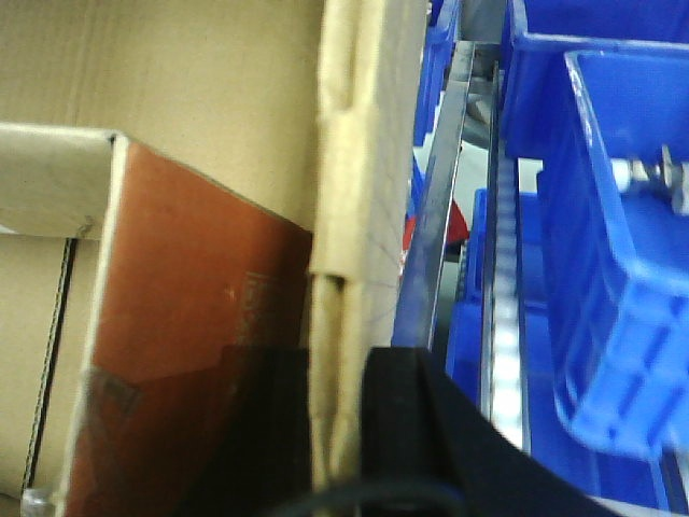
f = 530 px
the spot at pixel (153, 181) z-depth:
4.0 in.
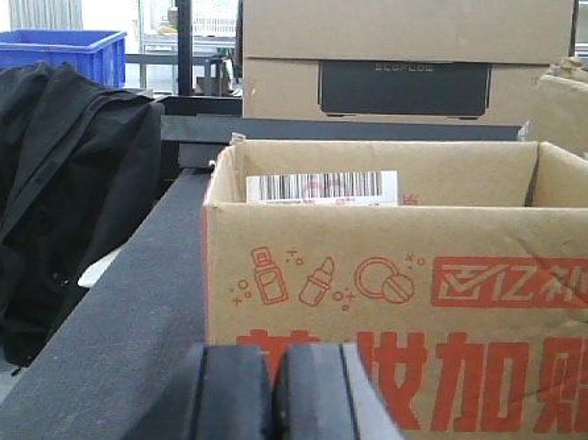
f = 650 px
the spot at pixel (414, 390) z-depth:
12.0 in.
